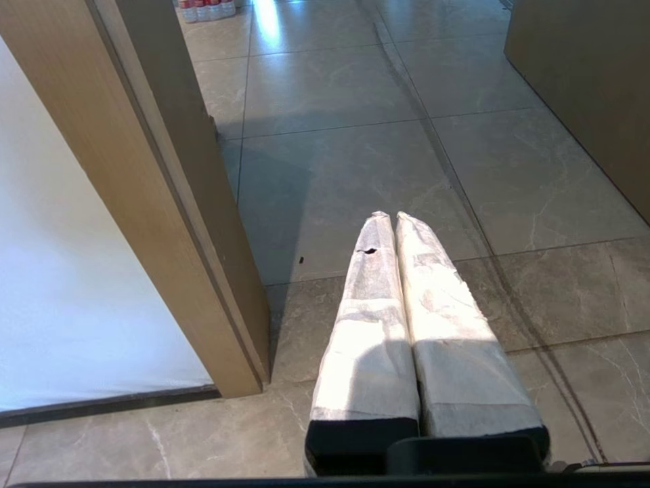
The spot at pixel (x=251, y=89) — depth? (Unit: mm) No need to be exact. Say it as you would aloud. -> One thousand six hundred fifty-two millimetres.
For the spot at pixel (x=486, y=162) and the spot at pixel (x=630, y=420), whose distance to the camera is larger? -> The spot at pixel (x=486, y=162).
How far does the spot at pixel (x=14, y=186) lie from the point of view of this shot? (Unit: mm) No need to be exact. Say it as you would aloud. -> Four hundred seventy-three millimetres.
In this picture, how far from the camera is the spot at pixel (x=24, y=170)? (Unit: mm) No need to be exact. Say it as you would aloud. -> Four hundred fifty-eight millimetres.
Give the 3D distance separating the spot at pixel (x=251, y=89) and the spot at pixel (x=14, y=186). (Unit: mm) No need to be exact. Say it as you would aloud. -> One thousand two hundred eighty-four millimetres.
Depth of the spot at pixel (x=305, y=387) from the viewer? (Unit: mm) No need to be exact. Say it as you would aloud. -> Eight hundred nineteen millimetres.
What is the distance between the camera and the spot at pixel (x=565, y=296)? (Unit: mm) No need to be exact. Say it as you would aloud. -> Nine hundred eight millimetres.
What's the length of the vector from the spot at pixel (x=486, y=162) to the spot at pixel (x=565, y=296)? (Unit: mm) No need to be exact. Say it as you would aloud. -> Four hundred eighty-seven millimetres.
